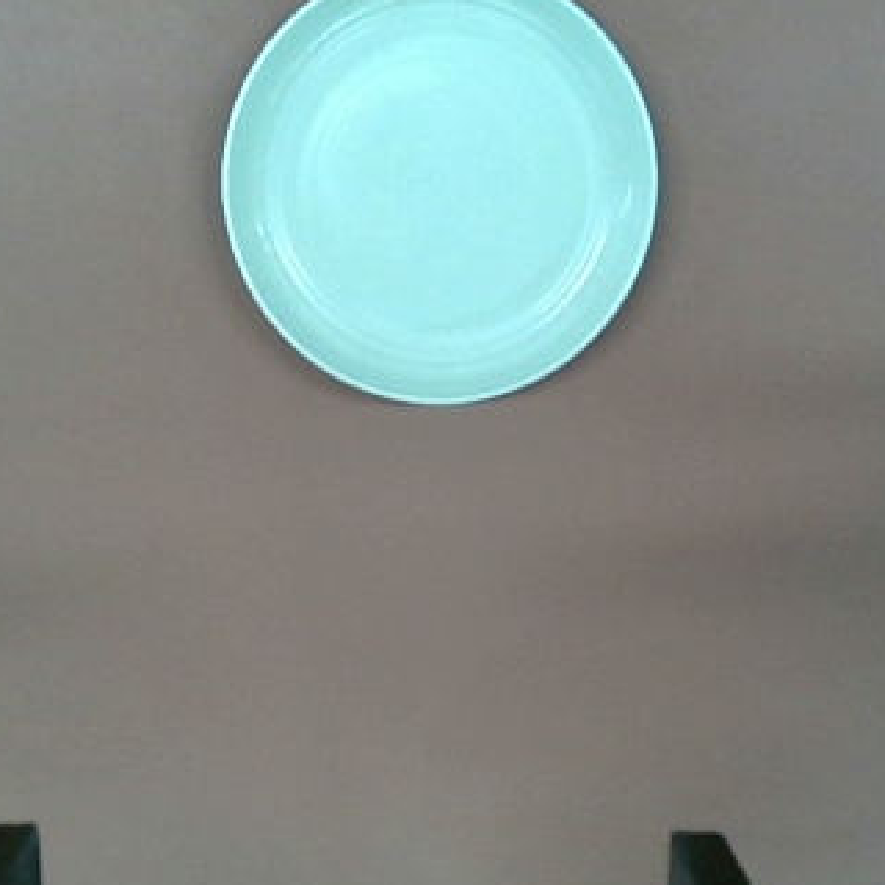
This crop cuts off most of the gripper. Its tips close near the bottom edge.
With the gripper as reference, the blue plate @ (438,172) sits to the right.
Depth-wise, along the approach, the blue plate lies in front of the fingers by 0.360 m.
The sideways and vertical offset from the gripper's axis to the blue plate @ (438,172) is 0.015 m right and 0.157 m up.
